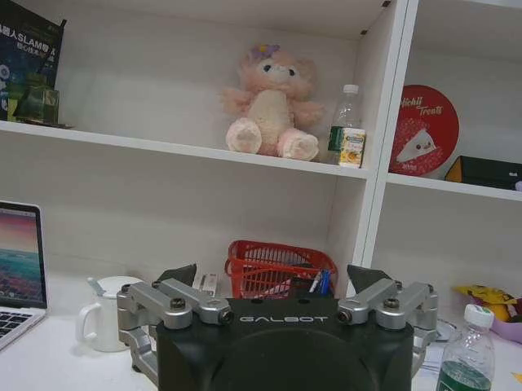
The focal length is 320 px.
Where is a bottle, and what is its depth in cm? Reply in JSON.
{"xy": [462, 365], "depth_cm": 43.0}
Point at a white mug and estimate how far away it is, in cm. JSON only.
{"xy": [106, 322], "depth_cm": 50.4}
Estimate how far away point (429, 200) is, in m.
0.865
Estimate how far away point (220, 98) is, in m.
0.738
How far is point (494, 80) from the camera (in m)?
0.826
